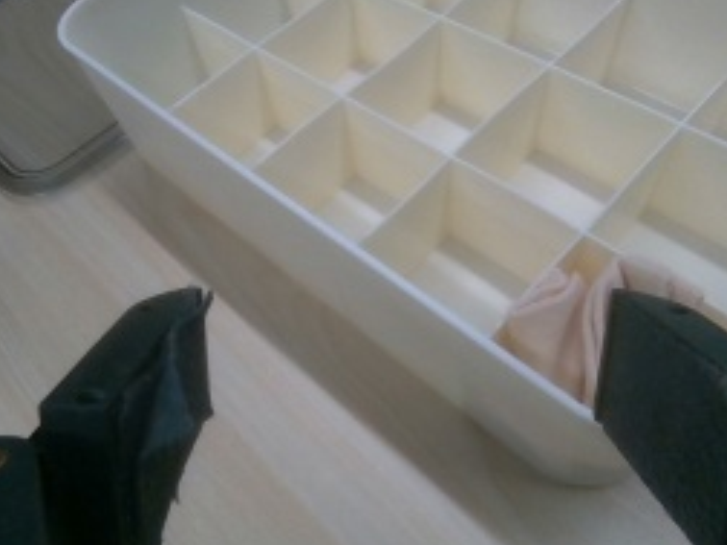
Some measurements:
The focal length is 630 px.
Of the two, the spot at <428, 64> and the spot at <584, 393>, the farther is the spot at <428, 64>.
In this photo, of the spot at <206, 183> and the spot at <613, 87>, the more distant one is the spot at <613, 87>.
The distance between the lens and the spot at <238, 292> is 273 mm.
The spot at <428, 64> and the spot at <206, 183> are 121 mm apart.
